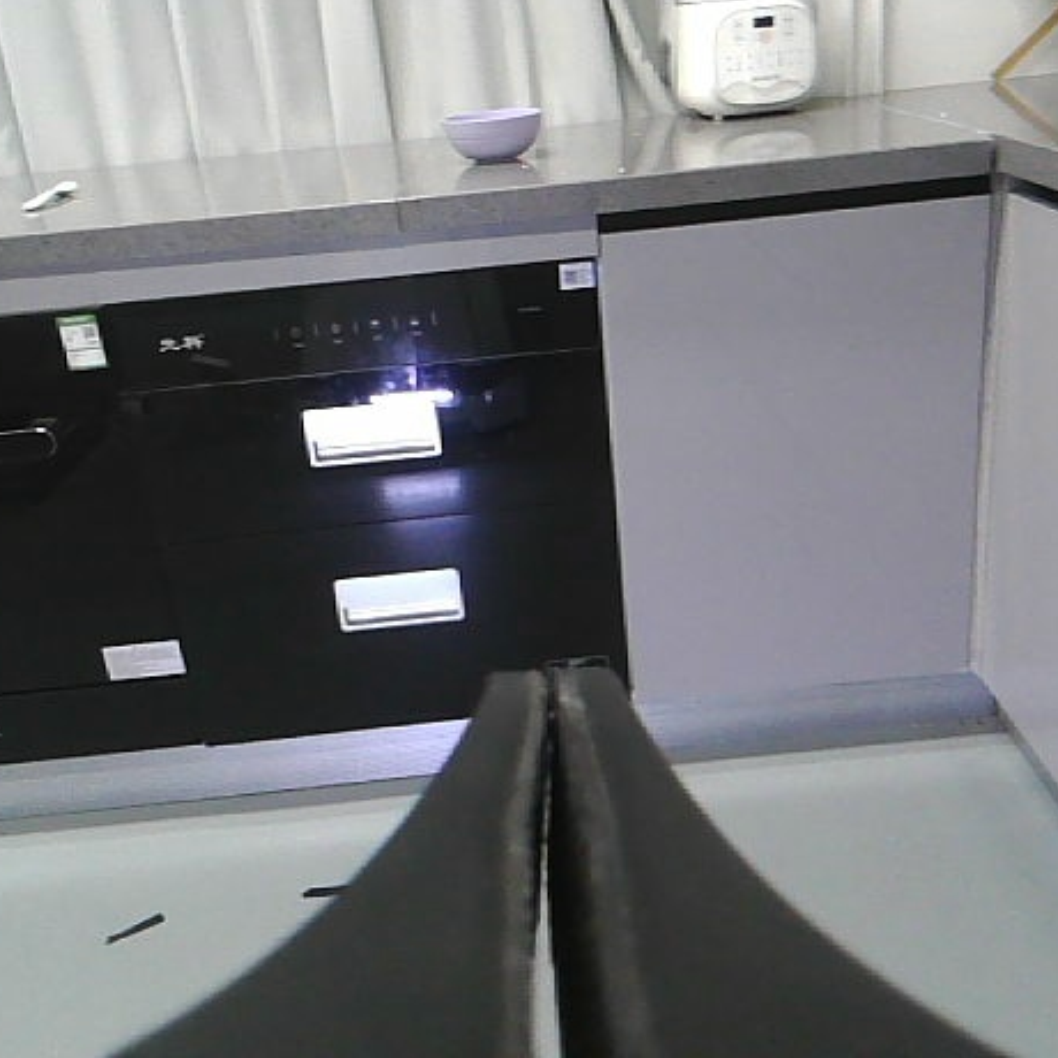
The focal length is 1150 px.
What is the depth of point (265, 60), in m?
1.825
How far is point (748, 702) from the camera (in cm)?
160.1
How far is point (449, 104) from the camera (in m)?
1.874
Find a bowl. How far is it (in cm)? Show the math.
Position in the image: (500, 132)
Opposite edges: (447, 134), (537, 134)
Apparent size = 537 - 447 = 90 px
Real size ≈ 11.6 cm
Distance from the camera = focal length · real size / apparent size = 1150 · 11.6 / 90 = 148.2 cm
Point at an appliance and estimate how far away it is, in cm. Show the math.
Position in the image: (741, 12)
Opposite edges: (668, 35), (815, 35)
Apparent size = 815 - 668 = 147 px
Real size ≈ 22.8 cm
Distance from the camera = focal length · real size / apparent size = 1150 · 22.8 / 147 = 178.4 cm
